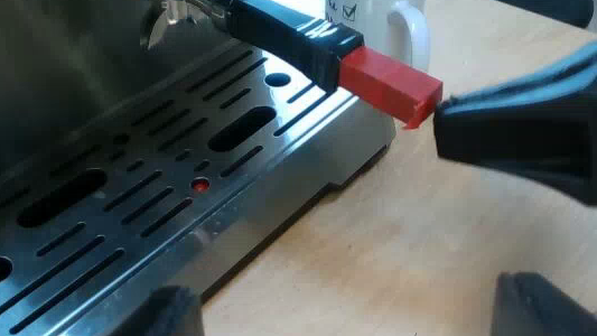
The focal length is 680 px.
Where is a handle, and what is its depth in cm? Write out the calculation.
Position in the image: (404, 16)
Opposite edges: (398, 3), (428, 63)
Apparent size = √((428 - 398)² + (63 - 3)²) = 67 px
True size ≈ 5.0 cm
Depth = focal length · true size / apparent size = 680 · 5.0 / 67 = 50.7 cm
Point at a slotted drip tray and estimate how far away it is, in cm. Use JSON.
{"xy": [74, 224], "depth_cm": 37.2}
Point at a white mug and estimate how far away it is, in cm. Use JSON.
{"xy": [372, 2], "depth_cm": 51.1}
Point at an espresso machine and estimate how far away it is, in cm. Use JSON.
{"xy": [141, 146], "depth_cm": 42.3}
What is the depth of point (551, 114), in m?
0.258
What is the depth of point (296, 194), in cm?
42.5
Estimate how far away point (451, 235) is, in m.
0.451
